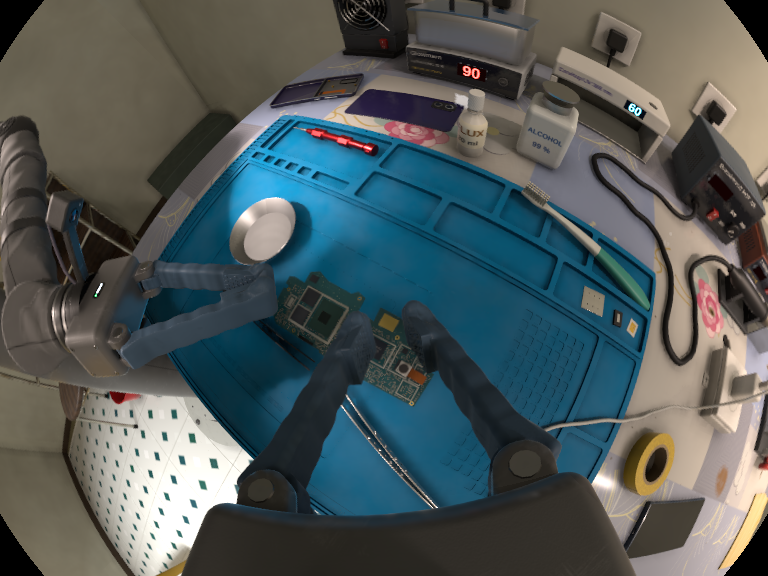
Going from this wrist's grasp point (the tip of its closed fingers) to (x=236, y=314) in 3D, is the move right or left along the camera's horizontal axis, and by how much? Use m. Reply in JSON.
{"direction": "left", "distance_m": 0.105}

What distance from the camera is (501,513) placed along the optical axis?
36 millimetres

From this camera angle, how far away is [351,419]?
18.3cm

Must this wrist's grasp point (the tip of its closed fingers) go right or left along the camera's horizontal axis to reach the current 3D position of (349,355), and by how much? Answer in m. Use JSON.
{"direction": "left", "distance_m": 0.021}

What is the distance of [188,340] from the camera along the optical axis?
0.149m

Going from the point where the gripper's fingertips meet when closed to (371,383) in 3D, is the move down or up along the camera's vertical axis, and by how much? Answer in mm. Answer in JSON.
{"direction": "down", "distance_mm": 47}

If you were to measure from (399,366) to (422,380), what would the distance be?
0.068 ft

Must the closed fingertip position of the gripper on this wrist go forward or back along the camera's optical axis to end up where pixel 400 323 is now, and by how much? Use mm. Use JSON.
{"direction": "forward", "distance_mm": 36}

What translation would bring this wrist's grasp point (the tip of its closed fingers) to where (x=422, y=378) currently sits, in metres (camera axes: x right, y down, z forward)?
(0.026, 0.041, 0.017)

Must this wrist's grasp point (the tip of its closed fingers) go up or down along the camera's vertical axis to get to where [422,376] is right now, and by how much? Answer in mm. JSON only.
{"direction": "down", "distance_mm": 40}

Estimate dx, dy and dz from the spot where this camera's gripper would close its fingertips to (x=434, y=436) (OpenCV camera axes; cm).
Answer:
(3.5, 8.5, 0.3)

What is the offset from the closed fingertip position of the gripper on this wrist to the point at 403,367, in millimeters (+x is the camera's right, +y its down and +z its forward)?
(11, 32, 17)

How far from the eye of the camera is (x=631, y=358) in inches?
6.56

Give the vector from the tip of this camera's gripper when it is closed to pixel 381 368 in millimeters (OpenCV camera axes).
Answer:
(-5, 36, 26)

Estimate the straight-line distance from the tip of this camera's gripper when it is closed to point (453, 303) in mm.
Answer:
66

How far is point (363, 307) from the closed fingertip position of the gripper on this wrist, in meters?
0.051

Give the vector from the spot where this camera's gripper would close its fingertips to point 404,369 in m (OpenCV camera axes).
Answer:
(0.012, 0.034, 0.017)

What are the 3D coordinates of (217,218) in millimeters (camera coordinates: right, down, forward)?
(-208, -87, 284)
